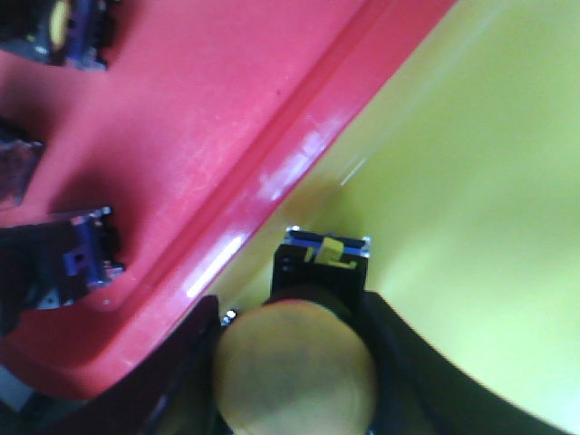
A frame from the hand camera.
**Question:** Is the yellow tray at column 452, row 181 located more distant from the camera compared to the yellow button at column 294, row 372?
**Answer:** yep

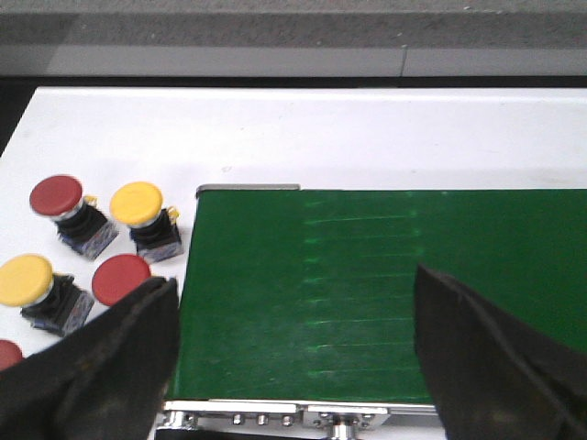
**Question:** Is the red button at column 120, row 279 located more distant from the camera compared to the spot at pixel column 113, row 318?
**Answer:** yep

